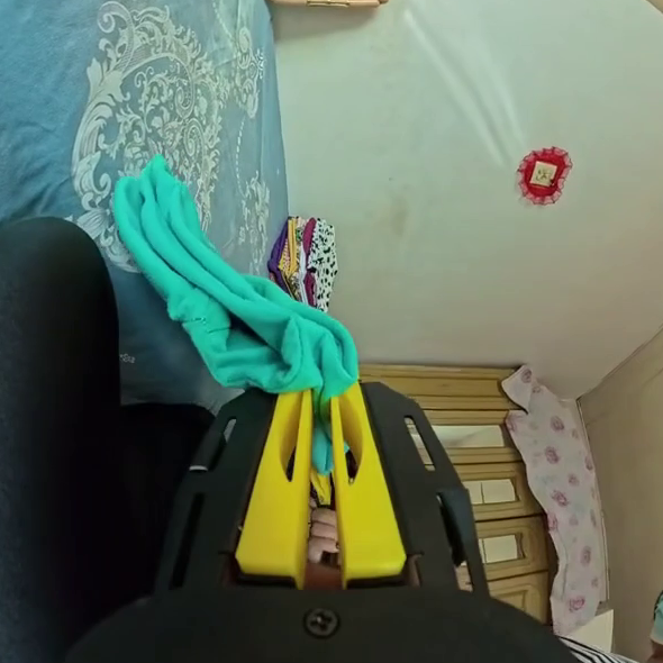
Estimate the camera's range to the point at (489, 436). (Unit: meters)
Answer:
~2.10 m.
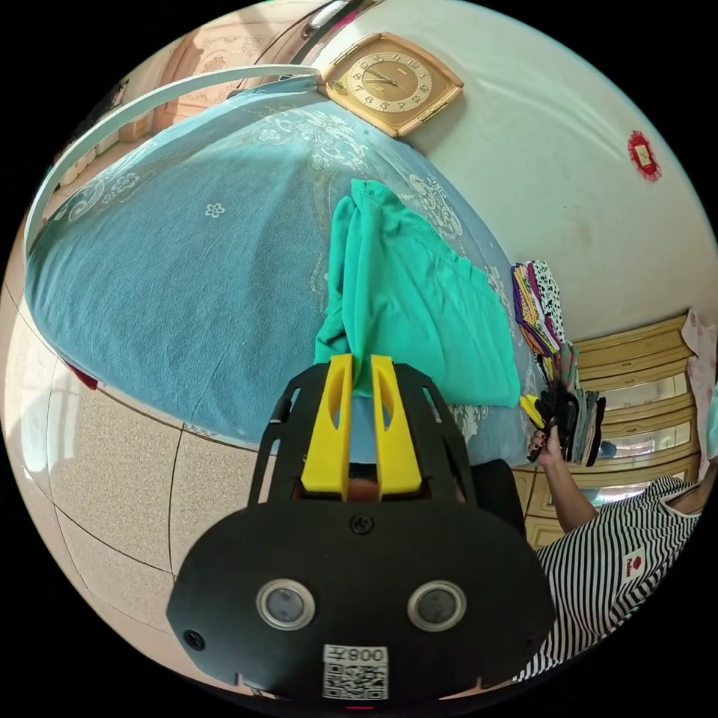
Estimate the camera's range to the point at (292, 213). (Unit: meters)
Answer:
~0.24 m.
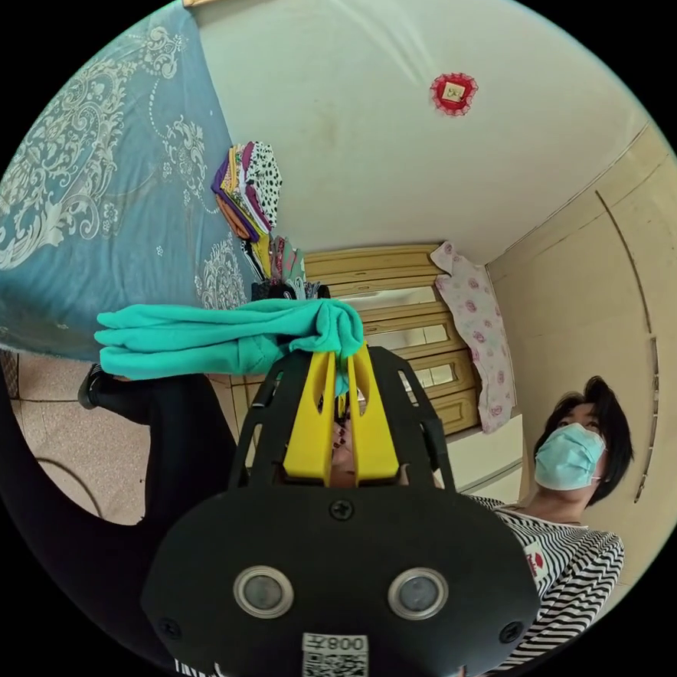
Estimate the camera's range to the point at (474, 390). (Unit: meters)
Answer:
~1.90 m.
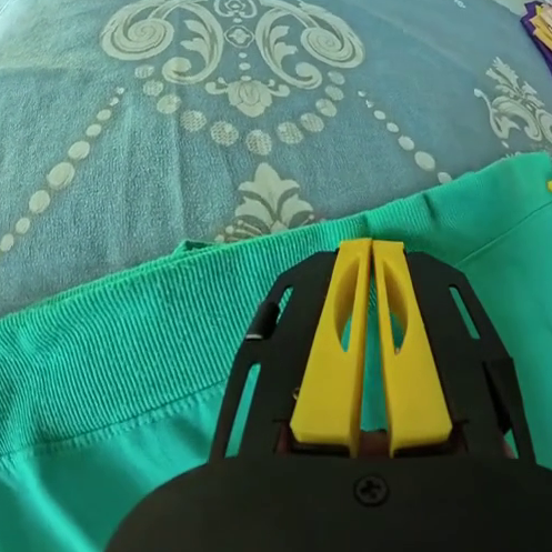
Estimate the camera's range to the point at (455, 117). (Unit: meters)
Answer:
~0.28 m.
